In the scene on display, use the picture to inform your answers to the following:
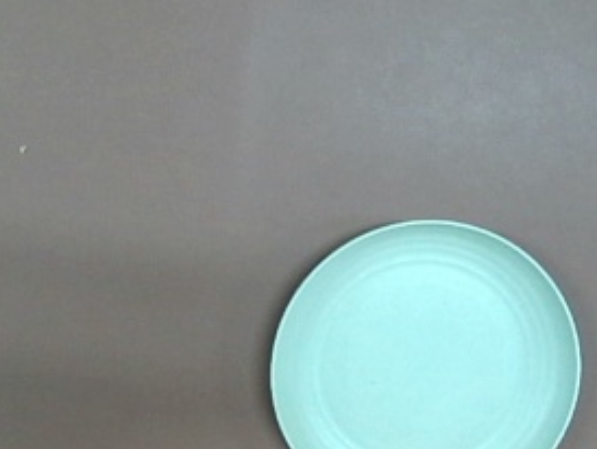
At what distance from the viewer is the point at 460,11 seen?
0.609m

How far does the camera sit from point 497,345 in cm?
61.8

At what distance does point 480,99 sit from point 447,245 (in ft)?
0.345

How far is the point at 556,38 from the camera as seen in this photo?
608mm

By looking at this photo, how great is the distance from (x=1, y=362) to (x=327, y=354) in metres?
0.247

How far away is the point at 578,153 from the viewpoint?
0.613 m

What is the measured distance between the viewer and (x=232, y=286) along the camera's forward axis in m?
0.626

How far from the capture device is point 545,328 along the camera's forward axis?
0.614m

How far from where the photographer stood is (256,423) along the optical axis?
2.076 feet

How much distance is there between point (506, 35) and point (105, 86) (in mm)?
284

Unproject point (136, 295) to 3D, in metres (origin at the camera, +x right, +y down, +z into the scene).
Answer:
(-0.120, 0.054, 0.628)

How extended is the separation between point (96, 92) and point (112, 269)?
12.5cm

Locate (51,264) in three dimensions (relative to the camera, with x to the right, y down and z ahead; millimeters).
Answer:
(-182, 31, 628)

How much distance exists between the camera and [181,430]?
635 mm

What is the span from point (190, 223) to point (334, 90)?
0.459 ft

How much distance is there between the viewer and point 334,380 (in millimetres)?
621

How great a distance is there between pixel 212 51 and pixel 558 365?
0.337m

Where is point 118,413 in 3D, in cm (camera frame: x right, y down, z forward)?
(-13.7, 14.4, 63.5)
